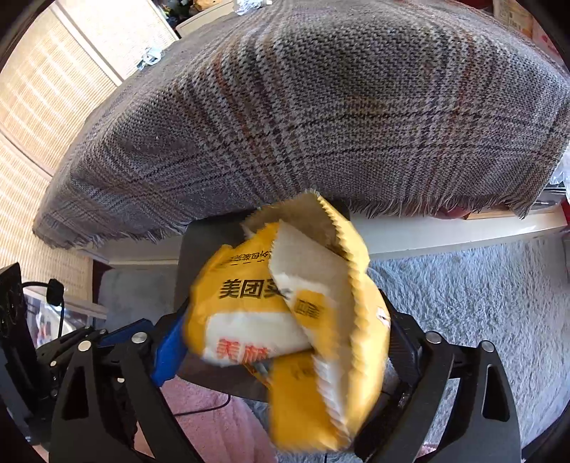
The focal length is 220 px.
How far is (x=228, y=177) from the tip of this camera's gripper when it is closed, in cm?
9.2

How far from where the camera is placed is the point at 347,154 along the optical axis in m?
0.125

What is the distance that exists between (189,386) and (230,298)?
13.42 inches

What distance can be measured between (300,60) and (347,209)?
0.460 ft

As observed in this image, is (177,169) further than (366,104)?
Yes

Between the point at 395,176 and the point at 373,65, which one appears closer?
the point at 373,65

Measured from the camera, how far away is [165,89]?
8.6 cm

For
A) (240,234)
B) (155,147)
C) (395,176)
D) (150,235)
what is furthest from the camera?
(150,235)

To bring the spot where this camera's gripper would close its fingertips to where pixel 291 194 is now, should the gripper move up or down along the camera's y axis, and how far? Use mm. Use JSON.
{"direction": "up", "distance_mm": 69}

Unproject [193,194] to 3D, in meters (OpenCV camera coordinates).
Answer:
(-0.077, -0.034, 0.172)

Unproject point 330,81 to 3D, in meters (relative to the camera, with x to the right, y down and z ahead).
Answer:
(0.021, -0.069, 0.080)

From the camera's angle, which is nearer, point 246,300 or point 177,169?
point 246,300

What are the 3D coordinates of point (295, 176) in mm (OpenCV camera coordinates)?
(8, -41, 151)

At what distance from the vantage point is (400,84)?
74 mm

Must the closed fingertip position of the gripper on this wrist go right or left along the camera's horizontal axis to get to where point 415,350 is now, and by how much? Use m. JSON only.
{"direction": "right", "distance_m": 0.047}

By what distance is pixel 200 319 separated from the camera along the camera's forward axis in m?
0.086

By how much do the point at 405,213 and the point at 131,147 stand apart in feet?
0.752

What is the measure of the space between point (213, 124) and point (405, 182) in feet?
0.448

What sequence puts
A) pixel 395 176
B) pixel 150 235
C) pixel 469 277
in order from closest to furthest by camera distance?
pixel 395 176 < pixel 150 235 < pixel 469 277

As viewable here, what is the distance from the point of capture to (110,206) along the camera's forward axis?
0.182 metres

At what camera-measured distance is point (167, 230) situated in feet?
0.792

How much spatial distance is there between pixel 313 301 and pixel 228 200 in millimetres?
135

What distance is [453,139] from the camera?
95mm

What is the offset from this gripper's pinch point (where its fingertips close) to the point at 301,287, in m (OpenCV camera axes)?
(0.005, -0.016, -0.048)

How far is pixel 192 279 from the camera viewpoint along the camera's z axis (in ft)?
0.727

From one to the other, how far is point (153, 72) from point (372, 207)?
0.262 meters

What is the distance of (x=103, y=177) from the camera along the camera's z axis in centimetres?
13.6
